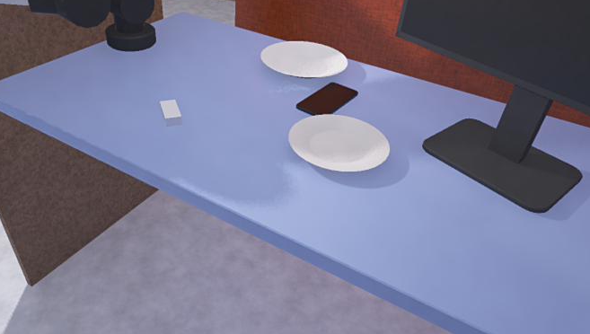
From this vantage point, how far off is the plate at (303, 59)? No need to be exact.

Its depth is about 1038 mm.

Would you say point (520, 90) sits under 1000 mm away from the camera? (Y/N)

Y.

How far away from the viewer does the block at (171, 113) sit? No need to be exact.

Approximately 774 mm.

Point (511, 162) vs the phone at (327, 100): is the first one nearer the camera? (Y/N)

Y.

